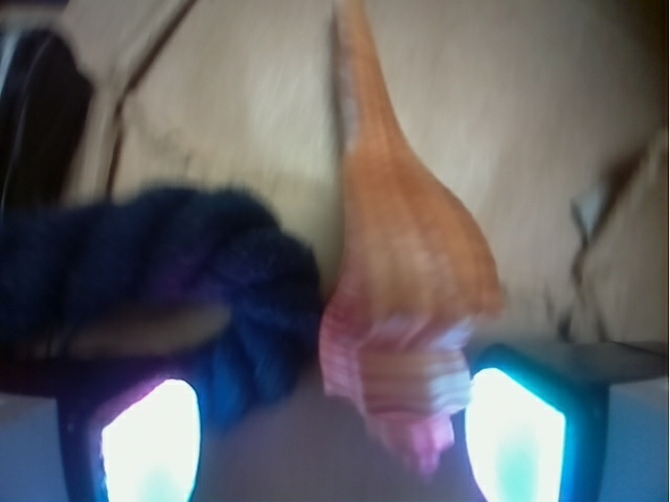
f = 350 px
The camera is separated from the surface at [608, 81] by 8.2 cm.
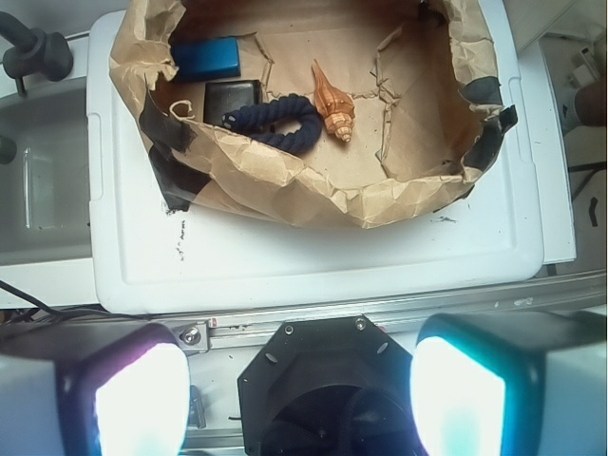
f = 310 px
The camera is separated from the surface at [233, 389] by 27.4 cm.
